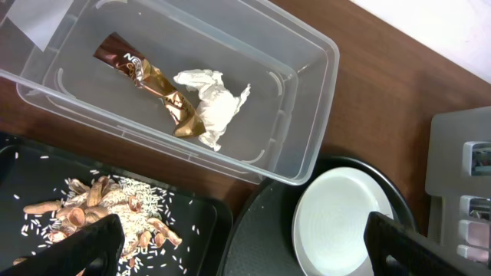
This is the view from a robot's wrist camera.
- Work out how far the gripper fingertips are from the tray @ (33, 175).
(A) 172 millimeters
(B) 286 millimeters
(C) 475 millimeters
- B
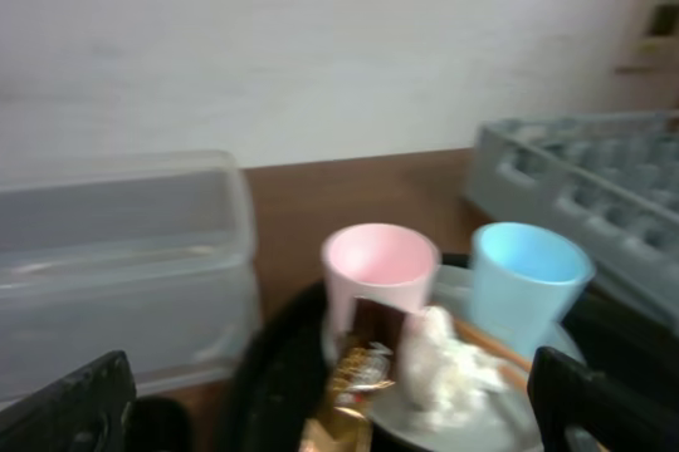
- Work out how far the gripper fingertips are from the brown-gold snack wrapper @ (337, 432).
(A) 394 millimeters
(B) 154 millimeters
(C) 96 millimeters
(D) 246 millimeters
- B
